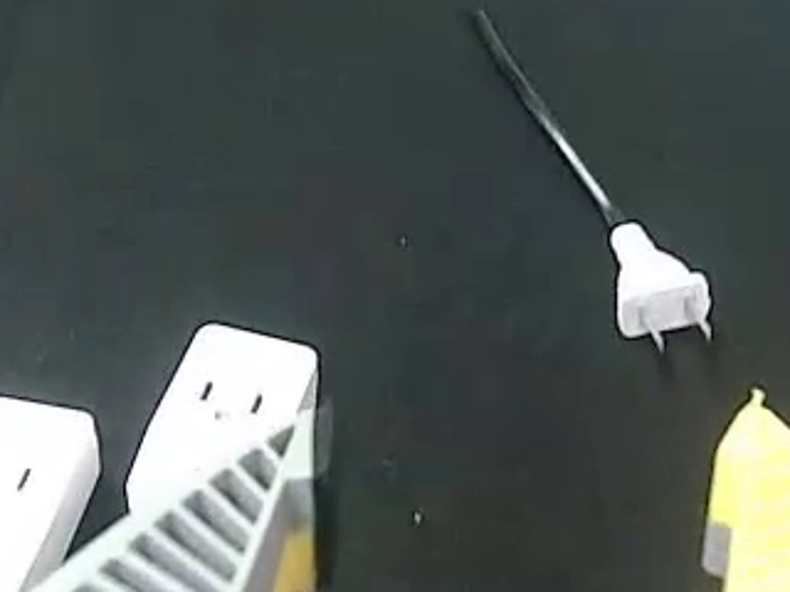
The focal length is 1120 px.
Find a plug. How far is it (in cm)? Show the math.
Location: (662, 299)
Opposite edges: (617, 287), (705, 279)
Apparent size = sqrt((705 - 617)^2 + (287 - 279)^2) = 88 px
Real size ≈ 2.3 cm
Distance = focal length * real size / apparent size = 1120 * 2.3 / 88 = 29.3 cm
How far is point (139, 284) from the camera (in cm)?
29.6
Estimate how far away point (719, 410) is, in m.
0.280
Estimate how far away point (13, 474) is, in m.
0.232
